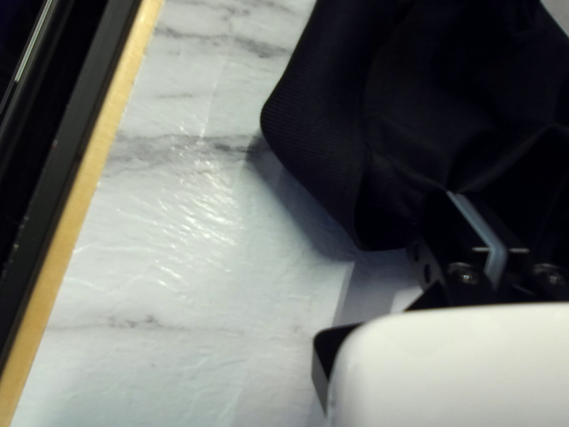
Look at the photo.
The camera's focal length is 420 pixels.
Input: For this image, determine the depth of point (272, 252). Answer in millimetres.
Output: approximately 179 mm
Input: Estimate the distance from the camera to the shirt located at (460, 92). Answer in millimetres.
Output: approximately 220 mm
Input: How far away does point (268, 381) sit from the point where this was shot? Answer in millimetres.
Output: approximately 180 mm
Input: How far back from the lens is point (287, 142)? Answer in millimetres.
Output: approximately 160 mm
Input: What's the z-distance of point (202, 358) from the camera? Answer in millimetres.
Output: approximately 163 mm
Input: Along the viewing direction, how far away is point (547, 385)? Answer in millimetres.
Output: approximately 66 mm
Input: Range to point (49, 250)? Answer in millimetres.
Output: approximately 136 mm
